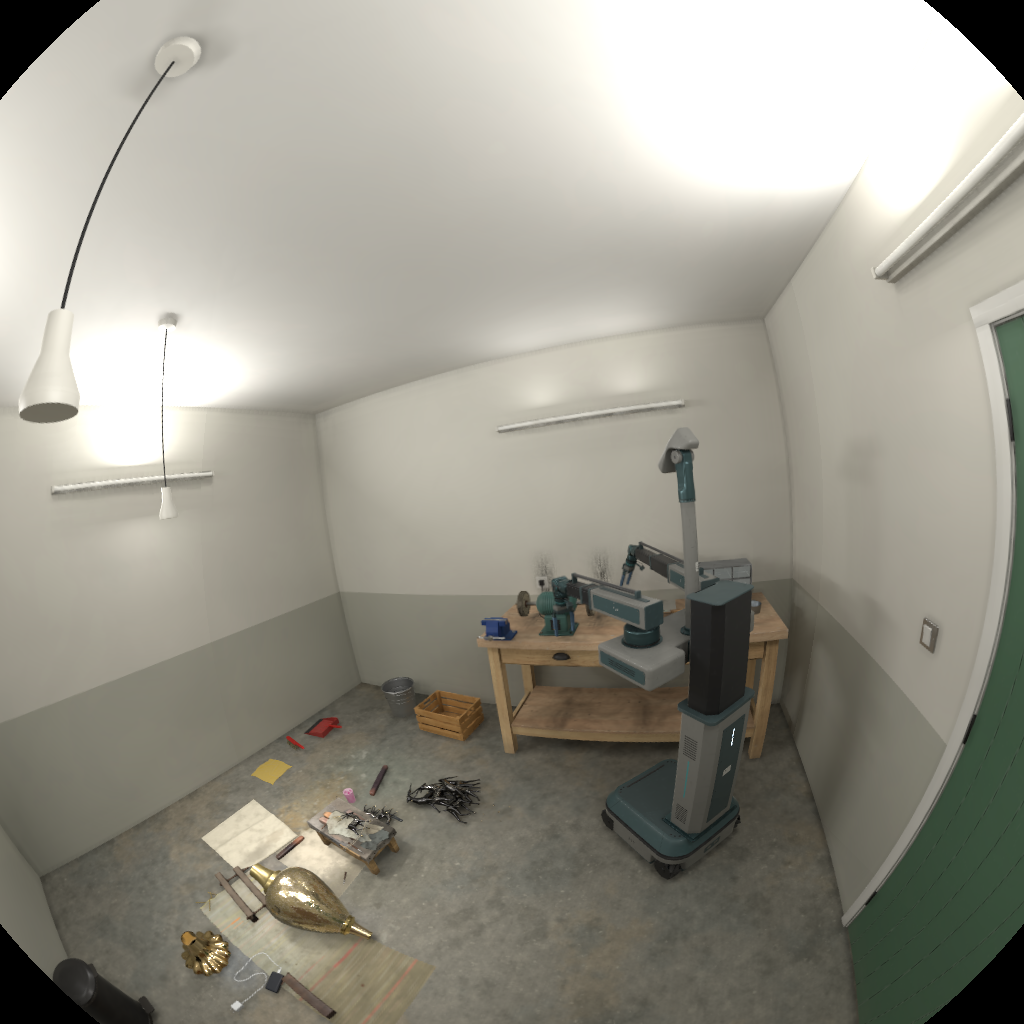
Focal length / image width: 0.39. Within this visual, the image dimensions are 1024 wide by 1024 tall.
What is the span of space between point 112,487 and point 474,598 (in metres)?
2.637

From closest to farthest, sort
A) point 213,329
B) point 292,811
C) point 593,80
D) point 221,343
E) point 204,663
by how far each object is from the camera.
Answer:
point 593,80 → point 213,329 → point 221,343 → point 292,811 → point 204,663

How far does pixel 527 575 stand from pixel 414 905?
84.24 inches

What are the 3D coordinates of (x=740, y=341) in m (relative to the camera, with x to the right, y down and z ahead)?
(1.414, -1.055, 2.012)

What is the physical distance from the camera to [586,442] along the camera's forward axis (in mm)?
2450

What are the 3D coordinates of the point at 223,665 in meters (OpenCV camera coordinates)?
(-2.052, 1.092, 2.147)

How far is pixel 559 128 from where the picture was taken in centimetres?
62.8

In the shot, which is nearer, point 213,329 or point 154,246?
point 154,246

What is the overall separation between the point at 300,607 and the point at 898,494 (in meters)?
3.780

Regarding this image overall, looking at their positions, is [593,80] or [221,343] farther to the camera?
[221,343]

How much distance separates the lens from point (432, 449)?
284.9 cm

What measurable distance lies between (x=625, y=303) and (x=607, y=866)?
274.9cm

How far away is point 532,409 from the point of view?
254.8 centimetres

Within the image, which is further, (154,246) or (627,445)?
(627,445)

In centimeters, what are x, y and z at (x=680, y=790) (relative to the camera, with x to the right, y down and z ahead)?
(65.5, 108.2, 117.7)

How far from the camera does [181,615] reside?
191.3 centimetres

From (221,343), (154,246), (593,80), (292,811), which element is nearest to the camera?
(593,80)

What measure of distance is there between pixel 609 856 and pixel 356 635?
2854mm

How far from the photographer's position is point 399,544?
3.060 m

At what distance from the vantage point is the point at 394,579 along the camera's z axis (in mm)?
3125

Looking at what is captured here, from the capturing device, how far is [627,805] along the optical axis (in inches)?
55.24

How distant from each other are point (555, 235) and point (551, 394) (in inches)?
53.62

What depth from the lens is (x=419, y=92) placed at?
0.470m
